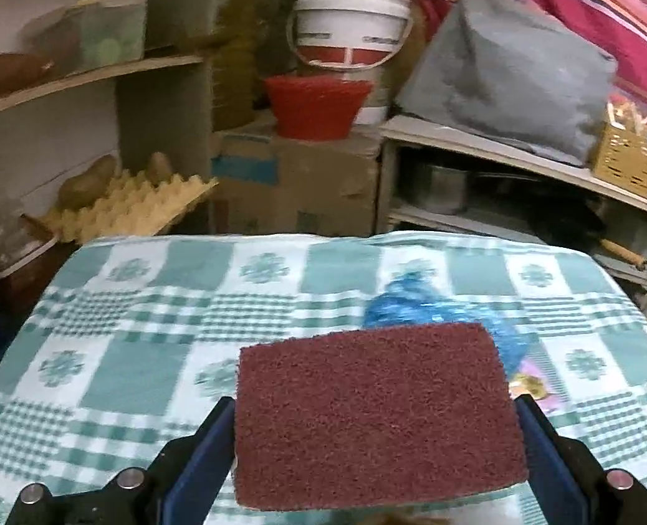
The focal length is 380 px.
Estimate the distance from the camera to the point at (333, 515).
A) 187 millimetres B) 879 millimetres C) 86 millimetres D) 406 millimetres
A)
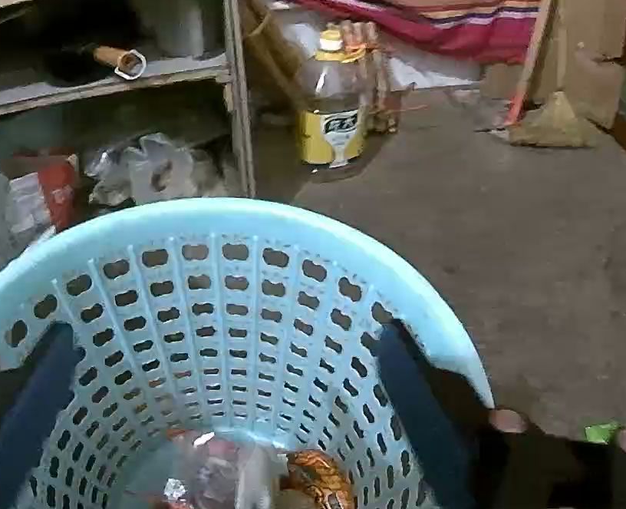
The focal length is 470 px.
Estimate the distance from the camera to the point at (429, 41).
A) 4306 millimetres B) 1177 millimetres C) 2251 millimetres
B)
